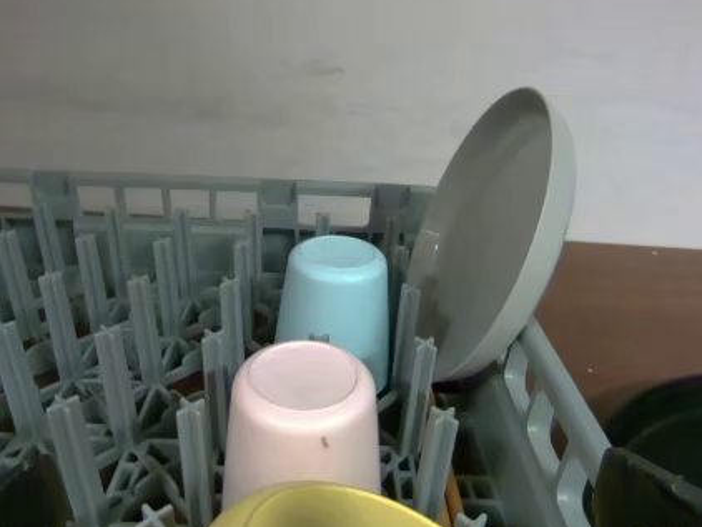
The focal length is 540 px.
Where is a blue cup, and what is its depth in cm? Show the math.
Pixel: (335, 295)
Edge pixels: (279, 307), (387, 315)
Span in pixels = sqrt((387 - 279)^2 + (315 - 307)^2) = 108 px
Physical span: about 6.3 cm
Distance from the camera = focal length * physical span / span in pixels = 540 * 6.3 / 108 = 31.5 cm
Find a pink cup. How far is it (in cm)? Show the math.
Pixel: (301, 438)
Edge pixels: (228, 427), (376, 417)
Span in pixels = sqrt((376 - 228)^2 + (427 - 417)^2) = 148 px
Physical span: about 5.7 cm
Distance from the camera = focal length * physical span / span in pixels = 540 * 5.7 / 148 = 20.8 cm
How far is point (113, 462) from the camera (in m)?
0.300
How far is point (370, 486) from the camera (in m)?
0.215
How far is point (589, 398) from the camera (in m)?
0.382
